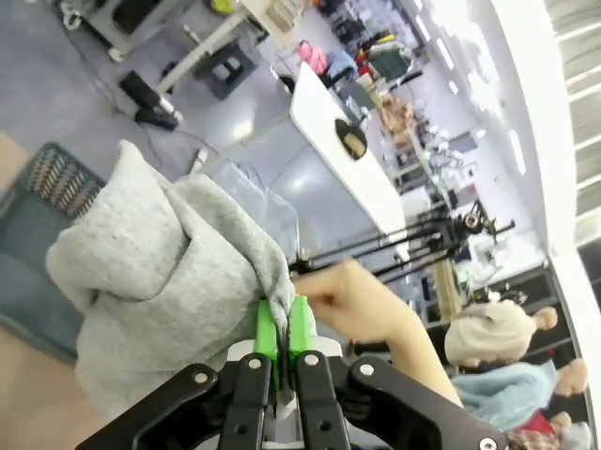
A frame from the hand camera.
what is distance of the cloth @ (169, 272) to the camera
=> approx. 127mm
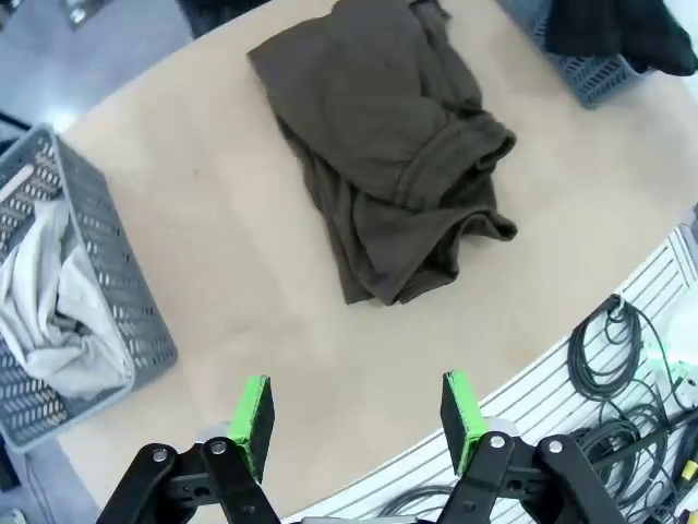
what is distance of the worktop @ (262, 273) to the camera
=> approx. 436mm
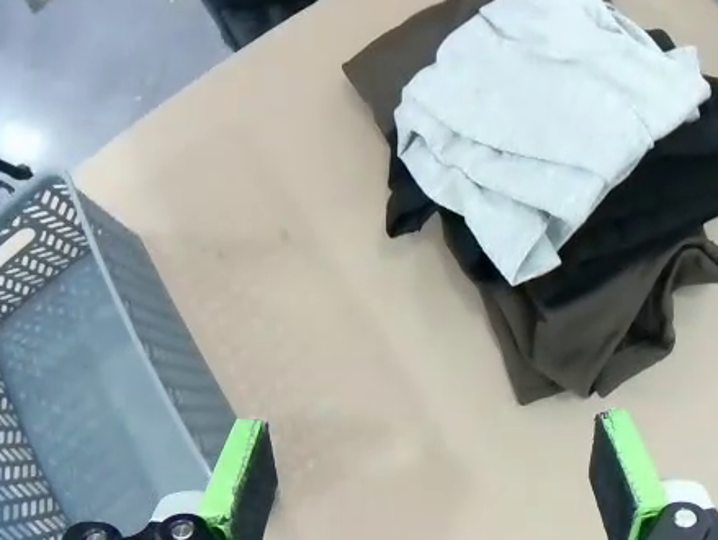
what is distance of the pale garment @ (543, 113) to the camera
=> approx. 358mm
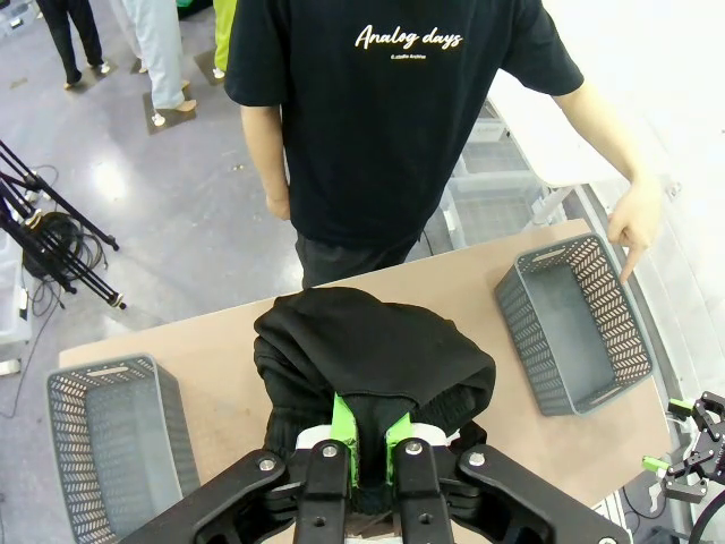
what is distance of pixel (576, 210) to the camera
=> approx. 1977mm
